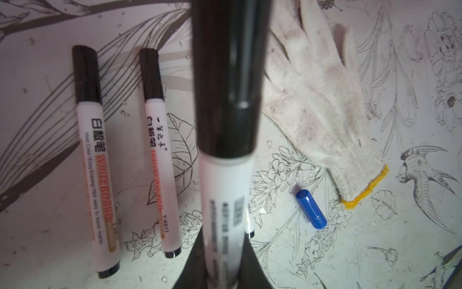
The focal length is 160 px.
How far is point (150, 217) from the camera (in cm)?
12.1
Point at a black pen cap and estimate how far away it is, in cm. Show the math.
Position in the image: (85, 68)
Endpoints: (84, 45), (88, 101)
Span in the image = √((88 − 84)² + (101 − 45)²) = 56 px
Real span ≈ 3.4 cm
Distance = focal length × real span / span in the image = 160 × 3.4 / 56 = 9.7 cm
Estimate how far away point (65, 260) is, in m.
0.105
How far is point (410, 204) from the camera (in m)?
0.209
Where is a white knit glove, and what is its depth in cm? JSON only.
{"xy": [313, 100], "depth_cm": 16.5}
